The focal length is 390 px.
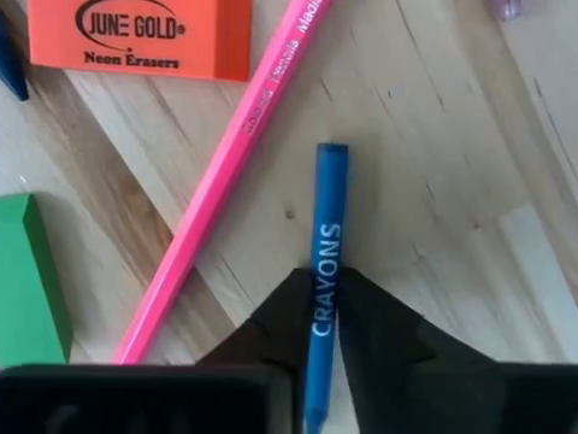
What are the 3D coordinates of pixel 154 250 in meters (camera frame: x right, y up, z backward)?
(-0.035, -0.009, -0.103)

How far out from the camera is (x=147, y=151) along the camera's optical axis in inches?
3.78

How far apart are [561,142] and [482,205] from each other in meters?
0.023

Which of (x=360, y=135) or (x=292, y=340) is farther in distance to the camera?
(x=360, y=135)

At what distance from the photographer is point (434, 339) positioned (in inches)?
2.63

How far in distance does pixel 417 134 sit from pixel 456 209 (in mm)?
21

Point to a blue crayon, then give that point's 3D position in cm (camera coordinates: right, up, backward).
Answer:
(324, 242), at (0.8, -0.6, -9.3)

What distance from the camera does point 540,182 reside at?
3.65 inches

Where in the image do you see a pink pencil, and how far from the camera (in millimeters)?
[225,181], 93 millimeters

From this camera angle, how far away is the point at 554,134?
90 millimetres

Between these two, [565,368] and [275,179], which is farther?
[275,179]

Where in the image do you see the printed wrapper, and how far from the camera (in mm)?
(322, 316), 97 mm

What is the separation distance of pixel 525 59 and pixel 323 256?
0.209 feet

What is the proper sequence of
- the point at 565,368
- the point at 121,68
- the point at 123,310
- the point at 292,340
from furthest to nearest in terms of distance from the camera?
the point at 123,310 → the point at 121,68 → the point at 292,340 → the point at 565,368

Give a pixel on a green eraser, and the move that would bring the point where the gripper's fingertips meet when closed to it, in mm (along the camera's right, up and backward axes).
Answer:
[12,277], offset (-85, 4, 6)

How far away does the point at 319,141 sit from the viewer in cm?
9.3

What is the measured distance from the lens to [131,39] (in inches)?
3.34

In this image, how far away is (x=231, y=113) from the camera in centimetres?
9.3

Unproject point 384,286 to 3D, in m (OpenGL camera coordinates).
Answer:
(0.025, -0.018, -0.102)

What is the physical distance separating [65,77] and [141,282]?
0.054m

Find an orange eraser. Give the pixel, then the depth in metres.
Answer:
(141,37), 0.085 metres

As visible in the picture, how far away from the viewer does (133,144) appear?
9.6cm
